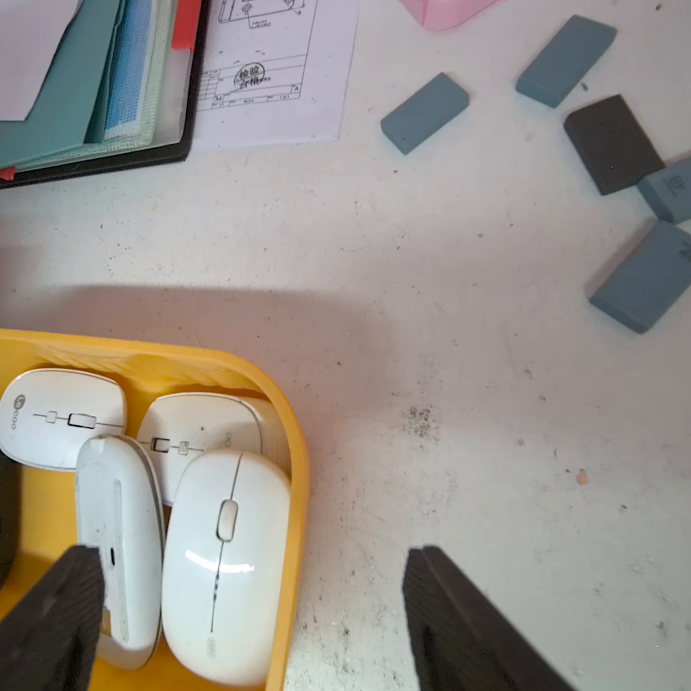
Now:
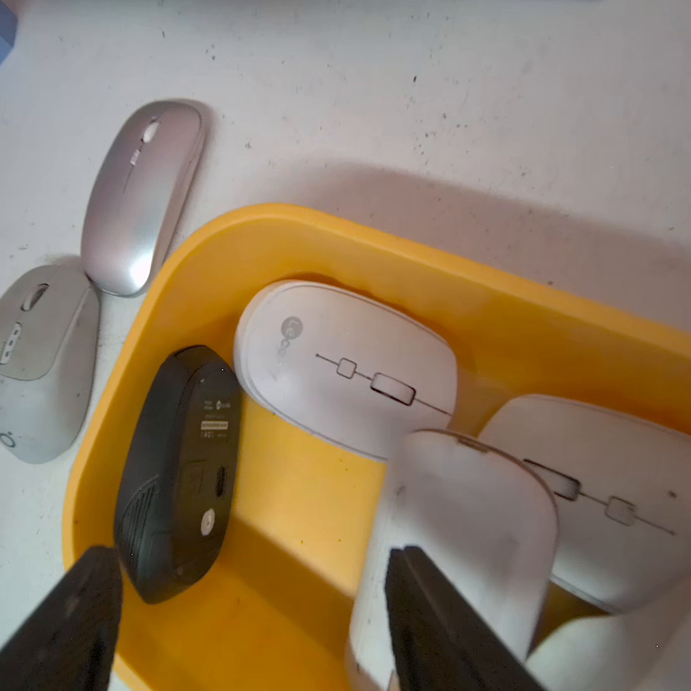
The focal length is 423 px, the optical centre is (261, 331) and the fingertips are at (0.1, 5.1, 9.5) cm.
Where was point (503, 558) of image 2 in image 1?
[117, 496]
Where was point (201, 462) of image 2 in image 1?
out of view
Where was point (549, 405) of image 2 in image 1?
[166, 400]
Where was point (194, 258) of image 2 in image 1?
out of view
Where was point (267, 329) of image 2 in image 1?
[7, 408]
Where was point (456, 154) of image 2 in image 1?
[126, 265]
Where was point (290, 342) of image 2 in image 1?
[18, 411]
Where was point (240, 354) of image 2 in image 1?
out of view
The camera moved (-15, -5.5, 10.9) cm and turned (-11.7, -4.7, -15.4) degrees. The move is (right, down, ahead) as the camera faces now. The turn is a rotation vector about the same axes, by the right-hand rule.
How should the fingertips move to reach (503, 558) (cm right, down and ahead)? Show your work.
In image 1: (117, 496)
Lens distortion: small
With the camera's turn undone = (117, 496) rotated by (11.7, 4.7, 15.4) degrees = (136, 365)
Shift in x = 136 − 503 = -367 px
Pixels from centre = 136 − 261 = -125 px
Depth = (focal length × move right − pixels from centre × move ahead) ÷ shift = (423 × (-15) − (-125) × 10.9) ÷ (-367) = (-6345 − (-1362.5)) ÷ (-367) = -4982.5 ÷ (-367) = 13.6 cm
Right of the camera ≈ 7.8 cm
Down from the camera ≈ 6.8 cm
Offset = (right, down, depth) − fingertips = (7.8, 6.8, 13.6) − (0.1, 5.1, 9.5) = (7.7, 1.7, 4.1) cm
Between the fingers? no
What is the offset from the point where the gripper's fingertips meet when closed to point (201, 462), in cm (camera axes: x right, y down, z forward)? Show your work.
In image 1: out of view, so can't triangulate
Depth ≈ 18.2 cm
Right of the camera ≈ -2.6 cm
Down from the camera ≈ 5.3 cm
Offset = (right, down, depth) − fingertips = (-2.6, 5.3, 18.2) − (0.1, 5.1, 9.5) = (-2.7, 0.2, 8.7) cm
Between the fingers? no
